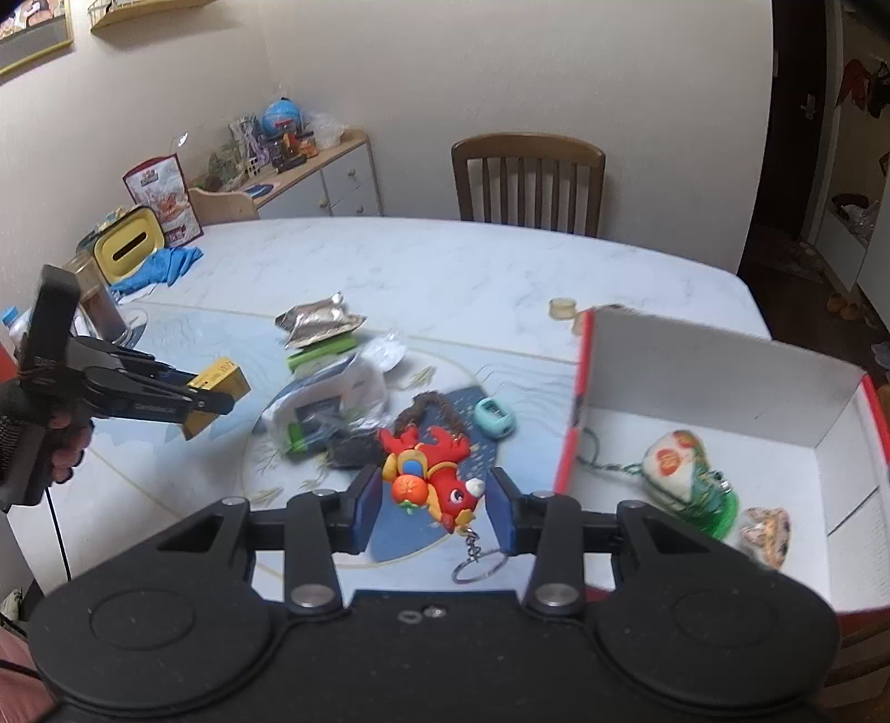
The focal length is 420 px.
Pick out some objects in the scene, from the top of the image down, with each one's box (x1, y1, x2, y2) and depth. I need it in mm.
blue globe: [261, 98, 301, 136], 1110 mm
white plastic package: [303, 111, 346, 150], 1143 mm
wooden chair: [452, 133, 605, 236], 1014 mm
wooden chair: [189, 187, 259, 226], 860 mm
yellow plastic container: [93, 206, 164, 284], 676 mm
blue glove: [111, 247, 203, 296], 688 mm
silver foil packet: [275, 292, 367, 349], 447 mm
white plastic package: [261, 354, 388, 452], 362 mm
brown hair tie: [393, 392, 468, 437], 388 mm

